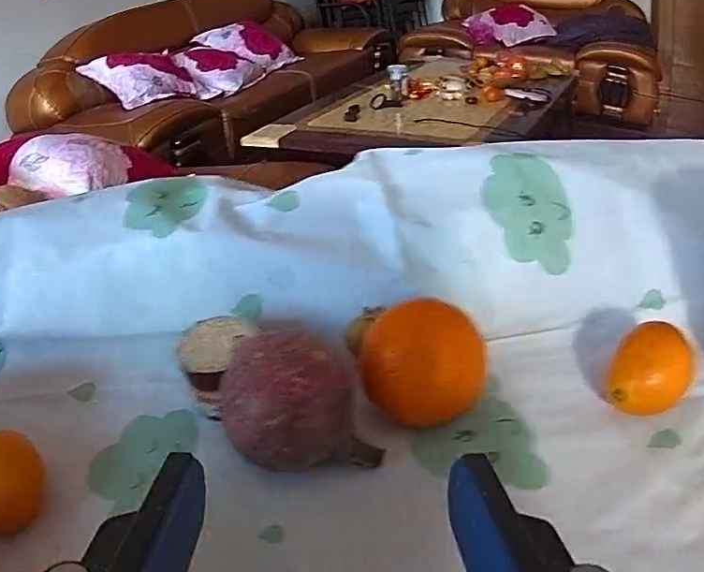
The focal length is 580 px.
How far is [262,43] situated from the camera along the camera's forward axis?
9.480 feet

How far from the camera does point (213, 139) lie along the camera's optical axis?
7.142 feet

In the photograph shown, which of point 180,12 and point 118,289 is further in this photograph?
point 180,12

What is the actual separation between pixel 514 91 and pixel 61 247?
185.1 centimetres

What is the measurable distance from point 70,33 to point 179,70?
720mm

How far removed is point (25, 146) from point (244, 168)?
602 mm

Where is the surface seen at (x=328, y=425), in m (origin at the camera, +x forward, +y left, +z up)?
(0.180, 0.007, -0.044)

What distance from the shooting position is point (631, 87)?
9.132 ft

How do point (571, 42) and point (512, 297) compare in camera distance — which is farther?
point (571, 42)

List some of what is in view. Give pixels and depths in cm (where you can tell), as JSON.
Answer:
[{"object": "larger orange", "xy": [422, 361], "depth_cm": 19.8}, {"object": "purple fruit", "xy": [288, 412], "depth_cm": 17.3}, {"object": "cut dark fruit", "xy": [214, 348]}]

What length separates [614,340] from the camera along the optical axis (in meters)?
0.243

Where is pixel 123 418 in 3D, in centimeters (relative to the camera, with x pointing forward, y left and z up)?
(22.9, 9.8, -5.6)

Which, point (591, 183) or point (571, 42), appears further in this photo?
point (571, 42)

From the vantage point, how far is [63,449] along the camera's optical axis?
214 millimetres

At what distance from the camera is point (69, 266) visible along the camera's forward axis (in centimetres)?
24.9

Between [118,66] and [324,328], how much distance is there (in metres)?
2.359

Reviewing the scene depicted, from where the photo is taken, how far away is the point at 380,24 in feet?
12.038

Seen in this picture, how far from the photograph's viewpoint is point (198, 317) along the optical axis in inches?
9.92
